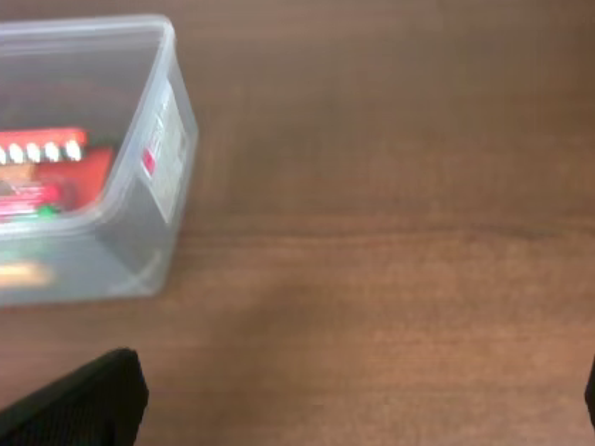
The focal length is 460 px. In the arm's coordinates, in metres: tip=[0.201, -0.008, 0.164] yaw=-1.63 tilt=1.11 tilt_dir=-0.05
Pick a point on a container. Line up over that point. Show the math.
Container: at (70, 73)
Going straight down, the gripper lands: below the picture
Offset right in the picture: about -0.231 m
Offset up in the picture: about 0.269 m
Picture right, in the arm's axes = (cos(yaw), sin(yaw)) = (cos(-1.63), sin(-1.63)) = (-0.059, -0.998)
Picture up, in the arm's axes = (-sin(yaw), cos(yaw)) = (0.998, -0.059)
Move = offset right * picture right + offset up * picture up = -0.231 * (-0.059, -0.998) + 0.269 * (0.998, -0.059) = (0.282, 0.215) m
Goal = tip + move = (0.201, -0.008) + (0.282, 0.215) = (0.483, 0.207) m
Distance to move = sqrt(0.282^2 + 0.215^2) = 0.355 m
Lined up before the move (within 0.02 m)? 0.355 >= 0.02, so no
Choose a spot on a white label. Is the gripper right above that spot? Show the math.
White label: at (164, 155)
Going straight down, the gripper lands: below the picture
Offset right in the picture: about -0.136 m
Offset up in the picture: about 0.185 m
Picture right, in the arm's axes = (cos(yaw), sin(yaw)) = (cos(-1.63), sin(-1.63)) = (-0.059, -0.998)
Picture up, in the arm's axes = (-sin(yaw), cos(yaw)) = (0.998, -0.059)
Move = offset right * picture right + offset up * picture up = -0.136 * (-0.059, -0.998) + 0.185 * (0.998, -0.059) = (0.193, 0.125) m
Goal = tip + move = (0.201, -0.008) + (0.193, 0.125) = (0.394, 0.117) m
Distance to move = sqrt(0.193^2 + 0.125^2) = 0.230 m
Lined up (within 0.02 m)? 0.230 >= 0.02, so no
